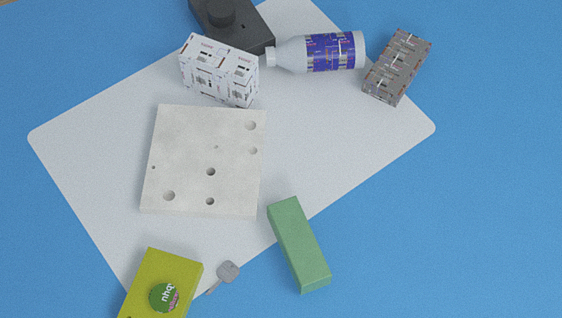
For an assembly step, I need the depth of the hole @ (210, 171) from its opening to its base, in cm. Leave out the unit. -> 2
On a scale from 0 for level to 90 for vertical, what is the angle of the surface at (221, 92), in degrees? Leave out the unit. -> 90
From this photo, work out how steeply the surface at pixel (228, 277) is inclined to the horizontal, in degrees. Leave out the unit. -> 0
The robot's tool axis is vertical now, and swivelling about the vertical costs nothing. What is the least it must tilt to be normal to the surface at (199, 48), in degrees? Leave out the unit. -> 0
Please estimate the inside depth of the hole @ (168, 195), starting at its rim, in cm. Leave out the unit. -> 1
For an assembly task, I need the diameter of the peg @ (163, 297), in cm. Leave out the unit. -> 4
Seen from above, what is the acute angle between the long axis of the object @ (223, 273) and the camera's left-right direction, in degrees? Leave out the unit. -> 49
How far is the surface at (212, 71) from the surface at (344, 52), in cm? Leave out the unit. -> 20
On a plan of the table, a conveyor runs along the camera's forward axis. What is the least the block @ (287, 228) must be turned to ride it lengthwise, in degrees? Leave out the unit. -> 23
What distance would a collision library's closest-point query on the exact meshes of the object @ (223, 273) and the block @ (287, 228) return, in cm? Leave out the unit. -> 6
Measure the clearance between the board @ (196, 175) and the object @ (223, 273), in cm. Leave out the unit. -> 6
